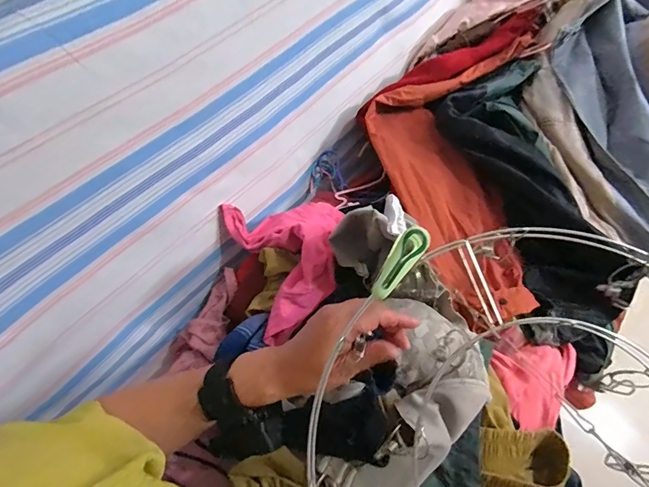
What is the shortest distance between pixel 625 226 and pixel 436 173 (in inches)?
13.63

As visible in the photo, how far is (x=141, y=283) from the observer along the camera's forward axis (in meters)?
0.58

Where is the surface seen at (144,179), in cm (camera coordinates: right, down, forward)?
(-22.8, -8.2, 50.7)

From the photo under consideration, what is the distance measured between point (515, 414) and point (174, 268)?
539mm

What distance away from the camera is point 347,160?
0.84 meters

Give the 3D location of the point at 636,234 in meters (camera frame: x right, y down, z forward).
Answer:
(0.542, -0.016, 0.651)

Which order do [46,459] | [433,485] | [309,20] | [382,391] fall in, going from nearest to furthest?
1. [46,459]
2. [382,391]
3. [433,485]
4. [309,20]

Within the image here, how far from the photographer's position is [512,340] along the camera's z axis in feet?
1.86

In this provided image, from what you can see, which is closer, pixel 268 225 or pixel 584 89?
pixel 268 225

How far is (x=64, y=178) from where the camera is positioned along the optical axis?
43.7 cm

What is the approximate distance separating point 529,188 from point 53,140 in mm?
649

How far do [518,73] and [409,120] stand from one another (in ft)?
0.80

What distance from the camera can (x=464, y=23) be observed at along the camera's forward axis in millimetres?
793

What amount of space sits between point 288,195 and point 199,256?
0.20 m

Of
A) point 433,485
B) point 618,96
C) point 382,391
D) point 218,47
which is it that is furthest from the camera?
point 618,96

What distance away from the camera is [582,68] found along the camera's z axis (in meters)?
0.73

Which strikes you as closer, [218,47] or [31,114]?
[31,114]

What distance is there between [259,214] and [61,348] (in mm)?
343

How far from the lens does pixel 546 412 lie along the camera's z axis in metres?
0.53

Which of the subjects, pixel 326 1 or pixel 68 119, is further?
pixel 326 1

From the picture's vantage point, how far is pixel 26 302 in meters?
0.46

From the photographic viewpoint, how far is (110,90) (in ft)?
1.41

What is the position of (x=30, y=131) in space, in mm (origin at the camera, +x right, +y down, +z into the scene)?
(-285, -109, 392)
